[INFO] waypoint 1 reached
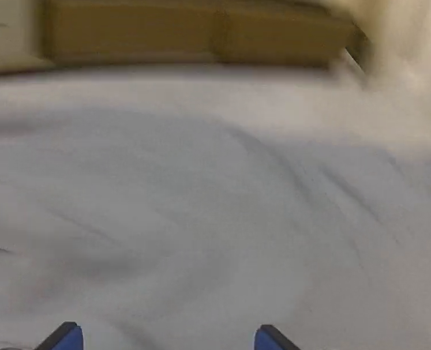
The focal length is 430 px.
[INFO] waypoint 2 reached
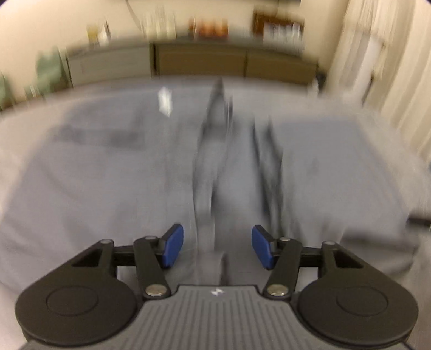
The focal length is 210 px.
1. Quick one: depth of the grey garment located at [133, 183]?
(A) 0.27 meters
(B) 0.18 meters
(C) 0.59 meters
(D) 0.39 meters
B
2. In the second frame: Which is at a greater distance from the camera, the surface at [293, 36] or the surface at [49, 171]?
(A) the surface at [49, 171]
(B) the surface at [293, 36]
B
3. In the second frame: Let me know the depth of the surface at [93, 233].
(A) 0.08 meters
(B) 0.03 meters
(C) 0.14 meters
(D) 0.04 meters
C
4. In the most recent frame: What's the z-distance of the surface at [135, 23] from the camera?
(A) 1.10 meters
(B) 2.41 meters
A
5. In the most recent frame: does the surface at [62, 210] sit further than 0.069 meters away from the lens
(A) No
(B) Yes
B
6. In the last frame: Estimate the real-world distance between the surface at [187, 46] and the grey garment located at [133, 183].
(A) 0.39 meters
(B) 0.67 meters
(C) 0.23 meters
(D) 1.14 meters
D
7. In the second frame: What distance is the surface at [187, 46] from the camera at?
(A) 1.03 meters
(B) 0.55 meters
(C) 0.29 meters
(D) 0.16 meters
A
